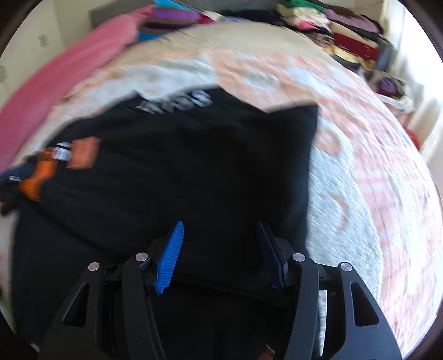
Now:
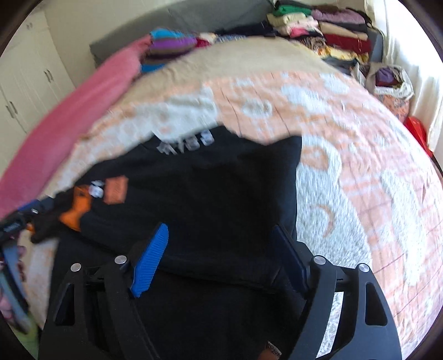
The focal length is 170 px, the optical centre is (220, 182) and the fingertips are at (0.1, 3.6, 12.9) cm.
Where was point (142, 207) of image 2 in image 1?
[112, 175]
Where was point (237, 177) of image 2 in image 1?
[239, 145]
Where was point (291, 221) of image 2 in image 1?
[304, 207]
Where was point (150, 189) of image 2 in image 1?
[123, 153]
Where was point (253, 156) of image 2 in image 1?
[257, 122]
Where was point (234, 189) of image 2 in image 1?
[232, 159]
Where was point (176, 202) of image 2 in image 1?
[153, 171]
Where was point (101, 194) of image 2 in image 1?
[68, 157]
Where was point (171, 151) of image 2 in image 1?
[157, 111]
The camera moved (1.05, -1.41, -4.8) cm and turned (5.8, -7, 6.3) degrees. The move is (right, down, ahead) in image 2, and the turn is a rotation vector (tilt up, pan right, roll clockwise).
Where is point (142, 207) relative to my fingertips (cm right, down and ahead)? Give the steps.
Match in image 1: (112, 175)
Lens distortion: too large to triangulate
Estimated depth ≈ 20.6 cm
Right of the camera ≈ -10.3 cm
Down from the camera ≈ 3.4 cm
From the fingertips = (right, down, depth) − fingertips = (-10.3, 3.4, 20.6) − (0.1, 3.6, 12.9) = (-10.4, -0.2, 7.7) cm
Between the fingers? no
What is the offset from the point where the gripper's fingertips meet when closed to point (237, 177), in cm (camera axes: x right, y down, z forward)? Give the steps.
Match in image 1: (239, 145)
Lens distortion: small
With the camera's turn undone = (239, 145) rotated by (-5.8, 7, -6.3) degrees = (257, 159)
Disparity in x = 257 − 237 = 20 px
Pixels from centre = 257 − 220 = 37 px
Depth = (focal length × move right − pixels from centre × move ahead) ÷ disparity = (170 × 1.05 − 37 × (-4.8)) ÷ 20 = (178.5 − (-177.6)) ÷ 20 = 356.1 ÷ 20 = 17.8 cm
Right of the camera = (x − centre x) × depth ÷ focal length = (237 − 220) × 17.8 ÷ 170 = 1.8 cm
Down from the camera = (y − centre y) × depth ÷ focal length = (177 − 182) × 17.8 ÷ 170 = -0.5 cm
From the fingertips = (right, down, depth) − fingertips = (1.8, -0.5, 17.8) − (0.1, 3.6, 12.9) = (1.7, -4.1, 4.9) cm
Between the fingers? no
